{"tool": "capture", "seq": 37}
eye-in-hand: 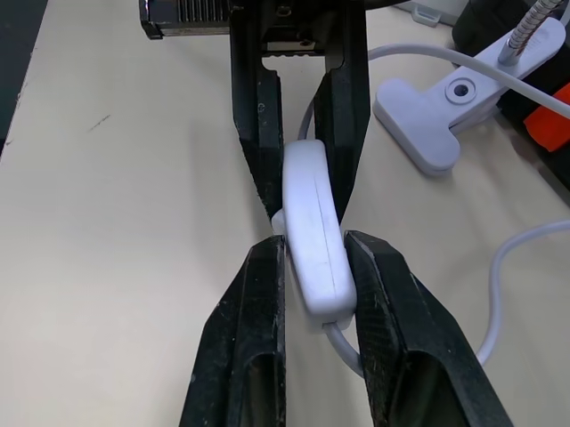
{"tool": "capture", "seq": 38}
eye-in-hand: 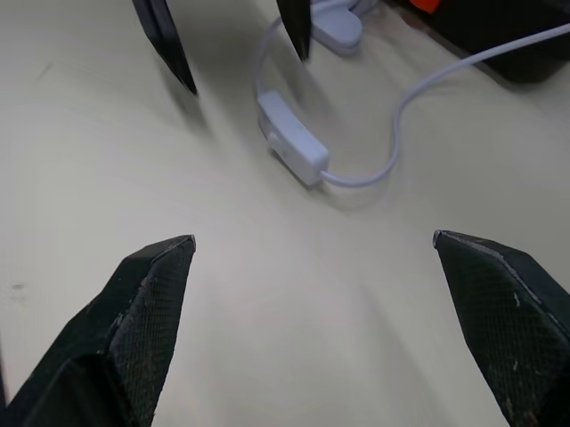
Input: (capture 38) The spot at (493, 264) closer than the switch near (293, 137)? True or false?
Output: true
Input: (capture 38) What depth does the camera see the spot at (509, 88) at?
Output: 28.9 cm
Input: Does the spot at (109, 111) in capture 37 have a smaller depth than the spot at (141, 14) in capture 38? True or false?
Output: false
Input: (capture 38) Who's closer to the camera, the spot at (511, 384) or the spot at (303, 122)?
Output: the spot at (511, 384)
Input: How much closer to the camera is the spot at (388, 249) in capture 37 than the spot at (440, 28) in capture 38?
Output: 21.4 cm
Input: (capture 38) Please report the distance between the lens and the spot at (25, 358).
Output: 14.4 cm
